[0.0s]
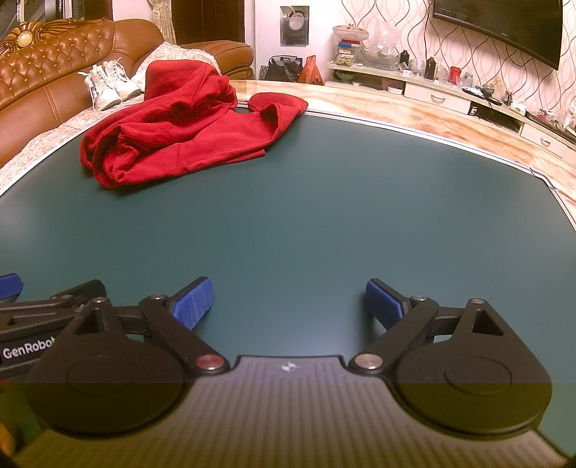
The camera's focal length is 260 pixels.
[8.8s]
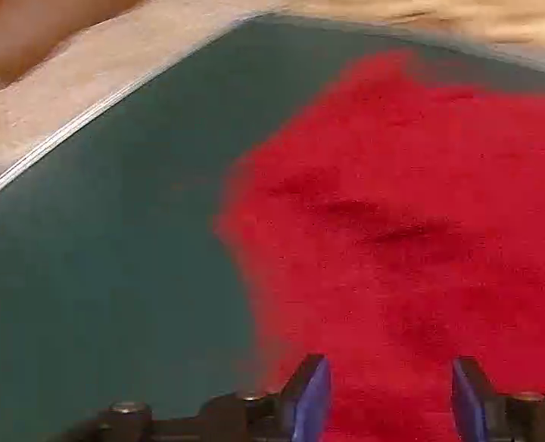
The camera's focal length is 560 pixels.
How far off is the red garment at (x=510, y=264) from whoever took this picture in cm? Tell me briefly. It's roughly 28 centimetres from the lens.
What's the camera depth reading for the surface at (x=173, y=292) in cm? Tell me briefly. Close to 35 centimetres.
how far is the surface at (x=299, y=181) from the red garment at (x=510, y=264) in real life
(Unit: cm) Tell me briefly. approx 16 centimetres
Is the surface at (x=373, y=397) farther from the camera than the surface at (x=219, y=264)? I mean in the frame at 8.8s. no
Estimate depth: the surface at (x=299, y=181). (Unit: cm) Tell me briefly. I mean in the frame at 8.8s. Around 39 centimetres.
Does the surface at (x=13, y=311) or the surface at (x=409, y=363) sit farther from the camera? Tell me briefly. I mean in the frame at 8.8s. The surface at (x=13, y=311) sits farther back.
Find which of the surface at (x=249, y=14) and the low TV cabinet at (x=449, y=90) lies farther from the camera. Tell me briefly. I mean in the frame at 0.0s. The surface at (x=249, y=14) is further.
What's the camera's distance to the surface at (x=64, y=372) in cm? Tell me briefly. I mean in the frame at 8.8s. Around 33 centimetres.
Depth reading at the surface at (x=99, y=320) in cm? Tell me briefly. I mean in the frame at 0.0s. 7 centimetres or so.
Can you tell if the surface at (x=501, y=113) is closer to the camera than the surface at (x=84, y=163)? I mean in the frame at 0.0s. no
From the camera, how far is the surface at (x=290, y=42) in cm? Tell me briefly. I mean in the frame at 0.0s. Looks like 168 centimetres.
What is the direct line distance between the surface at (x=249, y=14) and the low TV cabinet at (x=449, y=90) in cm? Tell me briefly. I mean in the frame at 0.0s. Close to 156 centimetres.
